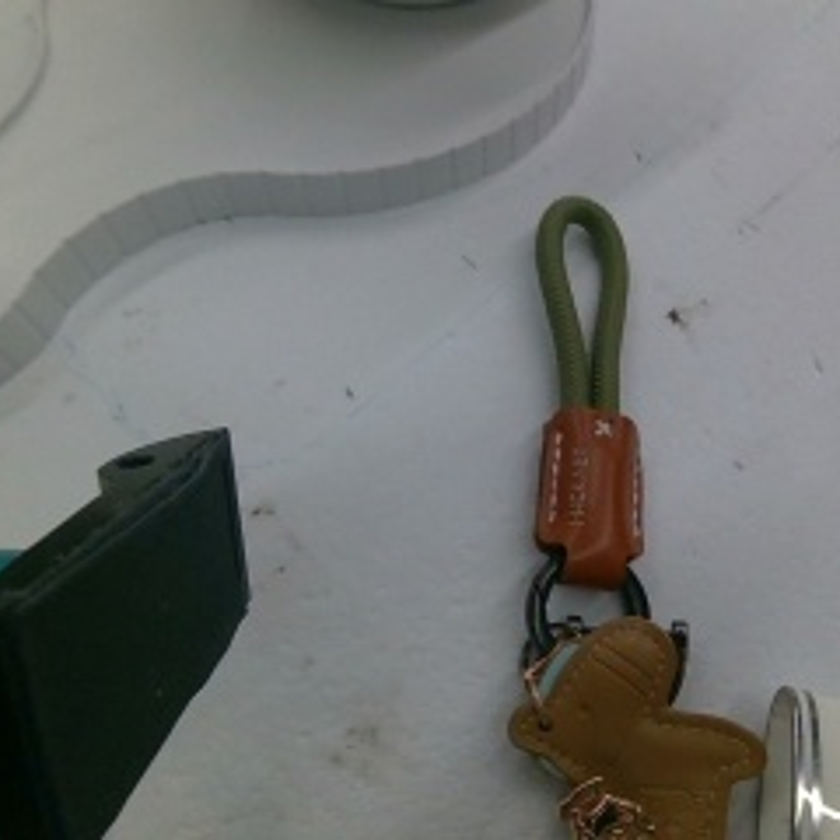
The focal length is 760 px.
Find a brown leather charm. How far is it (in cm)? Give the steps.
Position in the image: (586, 526)
Edges: (589, 411), (589, 586)
Size in pixels = 586 − 411 = 175 px
Actual size ≈ 3.9 cm
Depth = focal length × actual size / size in pixels = 760 × 3.9 / 175 = 16.9 cm
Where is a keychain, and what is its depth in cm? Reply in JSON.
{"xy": [649, 761], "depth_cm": 14.4}
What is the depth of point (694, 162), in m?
0.228
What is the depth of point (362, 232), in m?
0.208
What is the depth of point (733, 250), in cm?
21.4
